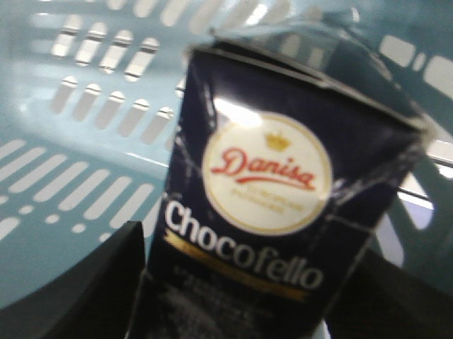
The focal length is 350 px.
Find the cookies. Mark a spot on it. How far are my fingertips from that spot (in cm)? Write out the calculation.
Where the fingertips would meet: at (225, 246), depth ≈ 12.0 cm
Cookies: at (261, 212), depth ≈ 7.4 cm
Ahead = object depth − fingertip depth = 7.4 − 12.0 = -4.6 cm
Right of the fingertips ≈ 0.8 cm
Down from the fingertips ≈ -1.9 cm
Total distance = √(ahead² + right² + down²) = √((-4.6)² + 0.8² + (-1.9)²) = 5.0 cm
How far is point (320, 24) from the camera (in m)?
0.18
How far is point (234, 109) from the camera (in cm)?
7.0
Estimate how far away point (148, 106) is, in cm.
23.5
